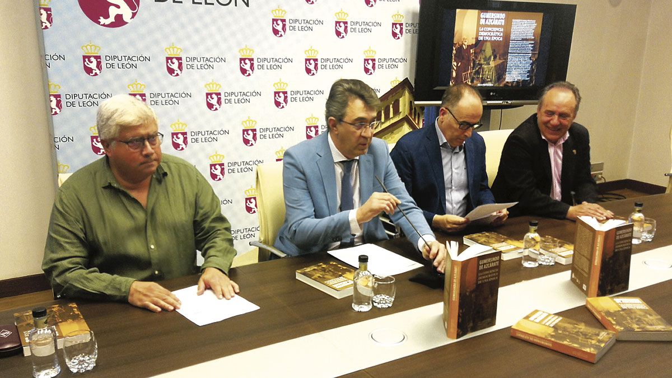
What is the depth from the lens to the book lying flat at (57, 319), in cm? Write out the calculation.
Edge pixels: (19, 337), (86, 322)
Actual span parallel to the image plane: about 18.9 cm
Span in the image = sqrt((86 - 19)^2 + (337 - 322)^2) = 69 px
Focal length: about 510 px
Depth = focal length * actual span / span in the image = 510 * 18.9 / 69 = 139.7 cm
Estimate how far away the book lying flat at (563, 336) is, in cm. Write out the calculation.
Edge pixels: (519, 320), (608, 350)
Actual span parallel to the image plane: about 24.9 cm
Span in the image = sqrt((608 - 519)^2 + (350 - 320)^2) = 94 px
Depth = focal length * actual span / span in the image = 510 * 24.9 / 94 = 135.1 cm
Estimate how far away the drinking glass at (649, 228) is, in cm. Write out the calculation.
Edge pixels: (650, 218), (647, 242)
Actual span parallel to the image plane: about 10.3 cm
Span in the image = sqrt((650 - 647)^2 + (242 - 218)^2) = 24 px
Depth = focal length * actual span / span in the image = 510 * 10.3 / 24 = 218.9 cm
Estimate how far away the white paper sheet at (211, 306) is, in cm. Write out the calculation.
Edge pixels: (173, 291), (259, 307)
Actual span parallel to the image plane: about 26.6 cm
Span in the image = sqrt((259 - 173)^2 + (307 - 291)^2) = 87 px
Depth = focal length * actual span / span in the image = 510 * 26.6 / 87 = 155.9 cm
